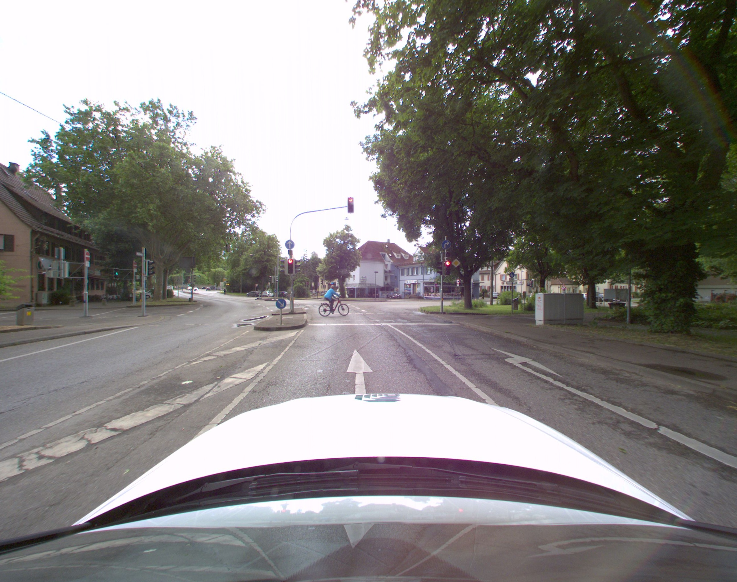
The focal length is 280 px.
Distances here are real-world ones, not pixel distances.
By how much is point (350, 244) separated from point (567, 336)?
1424 inches

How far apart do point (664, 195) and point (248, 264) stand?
78.5 metres

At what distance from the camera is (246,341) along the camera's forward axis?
829 cm

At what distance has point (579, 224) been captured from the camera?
28.0 feet

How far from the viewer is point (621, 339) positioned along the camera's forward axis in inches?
295

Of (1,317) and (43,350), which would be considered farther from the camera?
(1,317)

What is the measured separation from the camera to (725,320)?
38.4ft

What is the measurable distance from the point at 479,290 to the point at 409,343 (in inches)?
2642

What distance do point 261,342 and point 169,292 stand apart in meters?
50.6

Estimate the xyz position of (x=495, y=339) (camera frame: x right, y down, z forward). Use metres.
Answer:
(3.77, 1.52, 8.56)

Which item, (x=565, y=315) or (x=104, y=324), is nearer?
(x=565, y=315)

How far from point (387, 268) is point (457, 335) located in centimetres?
5928

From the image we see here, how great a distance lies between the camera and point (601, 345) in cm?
690

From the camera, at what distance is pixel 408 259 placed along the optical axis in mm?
62008

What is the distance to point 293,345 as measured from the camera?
298 inches

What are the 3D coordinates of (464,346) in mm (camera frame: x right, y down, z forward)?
(2456, 1521, 7433)

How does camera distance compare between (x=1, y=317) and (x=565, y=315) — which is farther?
(x=1, y=317)

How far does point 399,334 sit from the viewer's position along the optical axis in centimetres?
939

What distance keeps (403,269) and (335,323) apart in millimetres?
49953

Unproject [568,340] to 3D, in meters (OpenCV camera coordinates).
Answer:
(5.37, 1.39, 7.60)

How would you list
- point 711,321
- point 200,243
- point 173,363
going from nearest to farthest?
point 173,363 < point 711,321 < point 200,243

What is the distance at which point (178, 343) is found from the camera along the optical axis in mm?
8307

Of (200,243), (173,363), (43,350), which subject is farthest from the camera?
(200,243)
